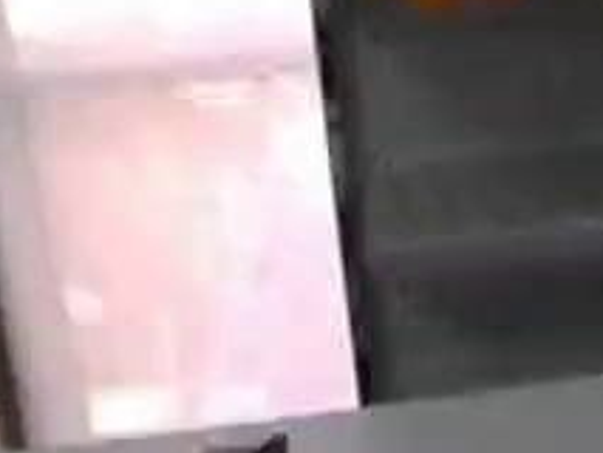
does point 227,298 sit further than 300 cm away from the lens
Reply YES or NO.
NO
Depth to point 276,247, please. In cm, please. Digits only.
173.3
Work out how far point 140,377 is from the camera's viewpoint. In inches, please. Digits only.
72.1
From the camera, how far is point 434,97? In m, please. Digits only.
1.441
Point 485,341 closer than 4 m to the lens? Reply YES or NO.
YES
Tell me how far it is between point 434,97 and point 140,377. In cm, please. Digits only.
80.6
